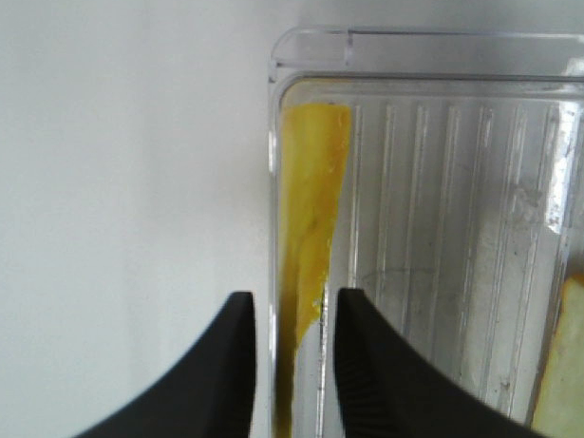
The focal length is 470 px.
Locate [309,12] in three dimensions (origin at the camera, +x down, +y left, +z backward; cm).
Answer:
(-7.2, -0.6, -16.1)

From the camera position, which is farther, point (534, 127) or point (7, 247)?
point (7, 247)

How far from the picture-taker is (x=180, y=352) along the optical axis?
0.199 metres

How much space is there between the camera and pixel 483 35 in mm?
160

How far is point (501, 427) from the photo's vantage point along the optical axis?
6.4 cm

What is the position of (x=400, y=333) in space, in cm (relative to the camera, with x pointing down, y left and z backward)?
(4.6, -4.4, -19.2)

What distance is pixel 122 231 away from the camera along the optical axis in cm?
18.6

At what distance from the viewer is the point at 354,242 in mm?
183

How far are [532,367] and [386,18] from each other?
147 mm

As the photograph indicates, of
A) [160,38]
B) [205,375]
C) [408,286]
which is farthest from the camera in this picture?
[408,286]

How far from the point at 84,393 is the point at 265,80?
0.153m

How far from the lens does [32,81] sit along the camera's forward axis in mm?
172

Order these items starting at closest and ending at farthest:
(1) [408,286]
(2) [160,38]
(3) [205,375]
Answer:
(3) [205,375] → (2) [160,38] → (1) [408,286]

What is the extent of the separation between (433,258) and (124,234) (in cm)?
12.1

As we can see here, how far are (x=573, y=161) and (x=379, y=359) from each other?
129 millimetres

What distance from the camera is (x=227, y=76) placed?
0.551 ft

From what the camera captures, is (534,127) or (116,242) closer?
(534,127)

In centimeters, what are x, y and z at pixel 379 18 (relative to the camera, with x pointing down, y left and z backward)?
(-6.9, -3.0, -16.1)

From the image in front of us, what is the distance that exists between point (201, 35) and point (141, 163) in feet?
0.173

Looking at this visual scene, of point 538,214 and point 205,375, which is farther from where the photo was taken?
point 538,214

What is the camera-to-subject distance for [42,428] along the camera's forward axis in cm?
21.3

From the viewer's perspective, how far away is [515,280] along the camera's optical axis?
0.183 meters
